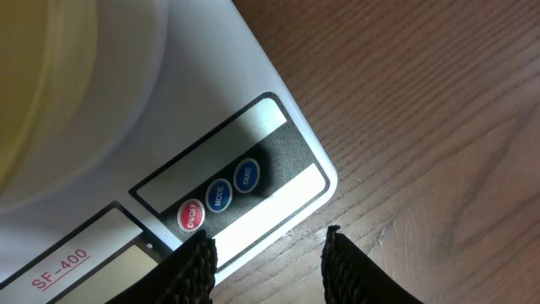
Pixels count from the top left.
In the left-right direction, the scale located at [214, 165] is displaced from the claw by 2.2 cm to the left.
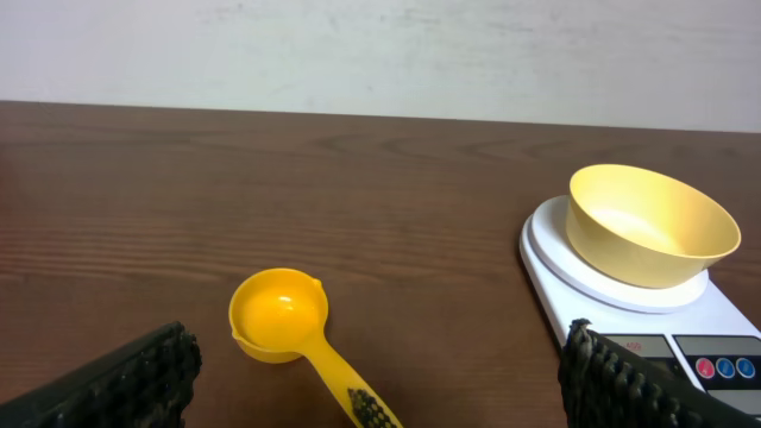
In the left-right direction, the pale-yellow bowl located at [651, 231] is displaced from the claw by 23.7 cm to the right.
